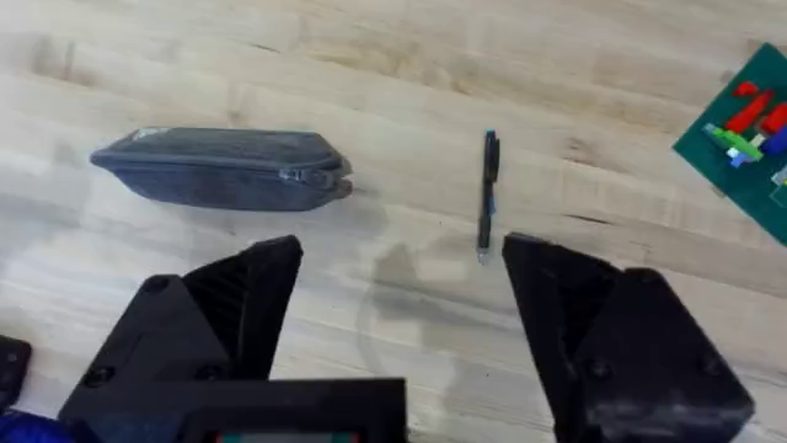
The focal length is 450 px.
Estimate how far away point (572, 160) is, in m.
0.492
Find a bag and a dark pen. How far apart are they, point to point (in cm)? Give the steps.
Bag: pixel (244, 170), depth ≈ 40.0 cm
Dark pen: pixel (493, 142), depth ≈ 48.8 cm
Gap in the image plane ≈ 24.3 cm
Depth gap = 48.8 − 40.0 = 8.8 cm
Distance = √(gap in the image plane² + depth gap²) = √(24.3² + 8.8²) = 25.8 cm
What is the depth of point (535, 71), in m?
0.499
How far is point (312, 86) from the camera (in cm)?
50.1
